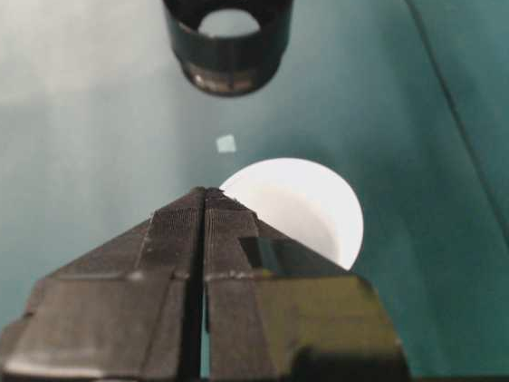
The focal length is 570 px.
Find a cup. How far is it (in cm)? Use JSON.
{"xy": [301, 207], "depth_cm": 31.6}
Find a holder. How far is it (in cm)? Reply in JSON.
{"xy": [227, 24], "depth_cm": 44.0}
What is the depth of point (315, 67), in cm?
41.3
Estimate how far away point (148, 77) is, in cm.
43.3
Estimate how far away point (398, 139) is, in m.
0.374
